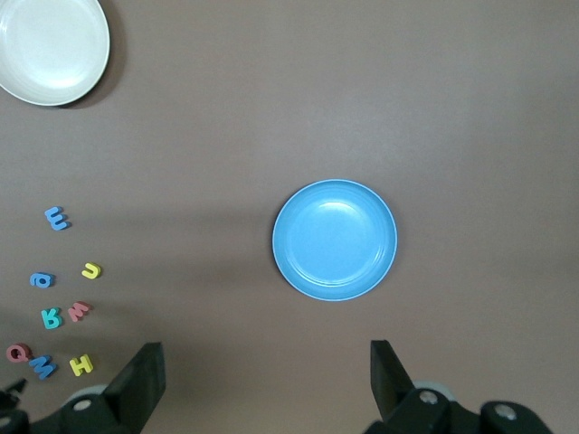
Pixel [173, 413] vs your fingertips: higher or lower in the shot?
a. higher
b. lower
b
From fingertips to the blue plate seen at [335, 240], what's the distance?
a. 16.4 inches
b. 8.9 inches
a
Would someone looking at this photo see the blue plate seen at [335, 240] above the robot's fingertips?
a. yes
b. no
a
